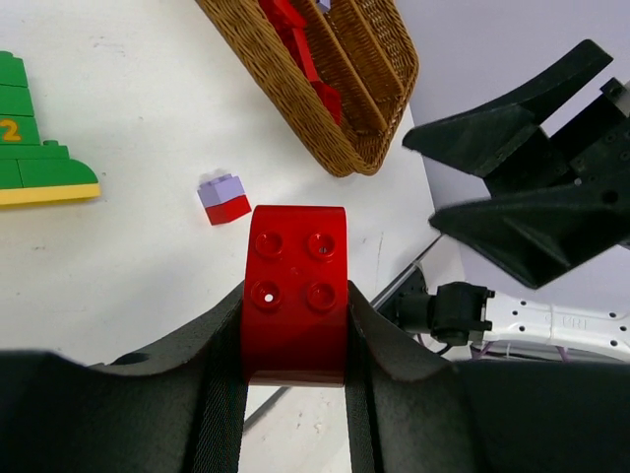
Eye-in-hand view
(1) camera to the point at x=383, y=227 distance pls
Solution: The point at x=383, y=227 lies at roughly 636mm from the camera.
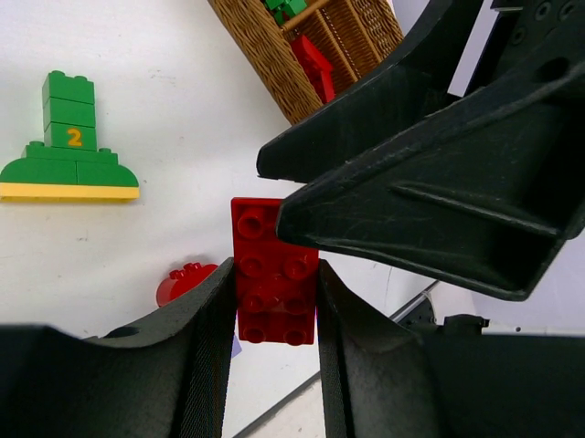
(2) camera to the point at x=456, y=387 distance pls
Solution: The point at x=456, y=387 lies at roughly 32mm from the camera.
